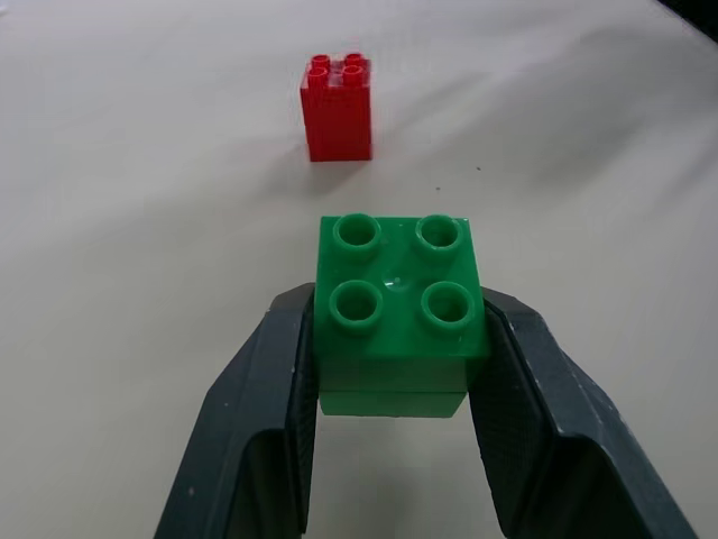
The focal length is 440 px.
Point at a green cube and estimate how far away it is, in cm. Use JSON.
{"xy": [399, 326], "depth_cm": 7.9}
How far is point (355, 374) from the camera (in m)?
0.083
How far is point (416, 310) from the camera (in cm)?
8.1
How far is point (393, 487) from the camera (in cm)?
8.3
